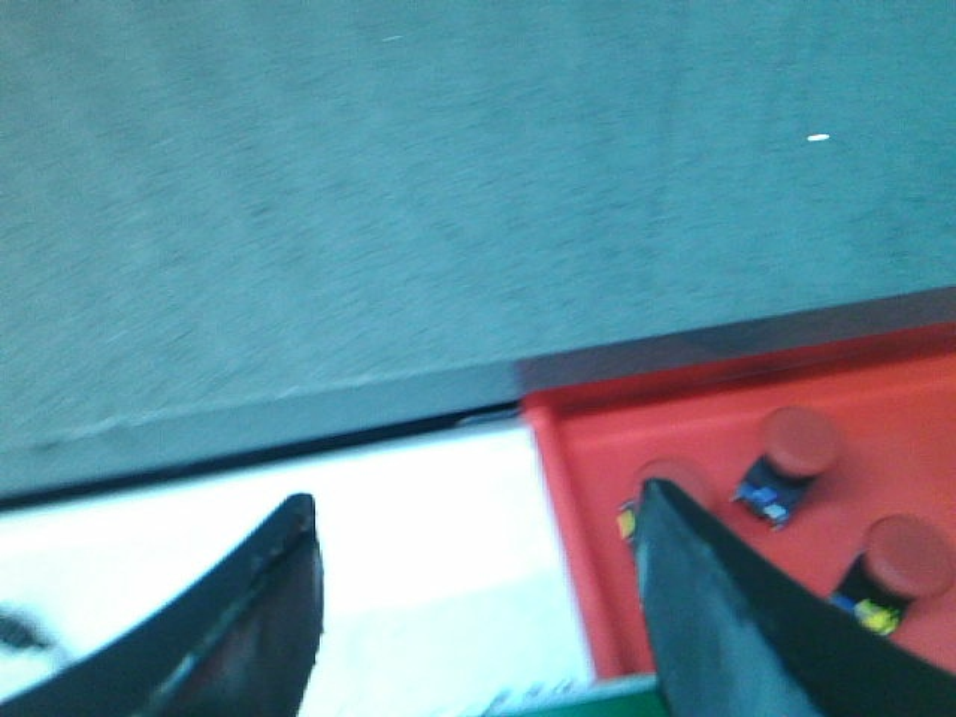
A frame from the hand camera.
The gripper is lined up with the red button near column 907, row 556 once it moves eighteen centimetres right and twelve centimetres down.
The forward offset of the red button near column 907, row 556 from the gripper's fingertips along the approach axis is sixteen centimetres.
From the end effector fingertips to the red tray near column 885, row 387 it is forty-three centimetres.
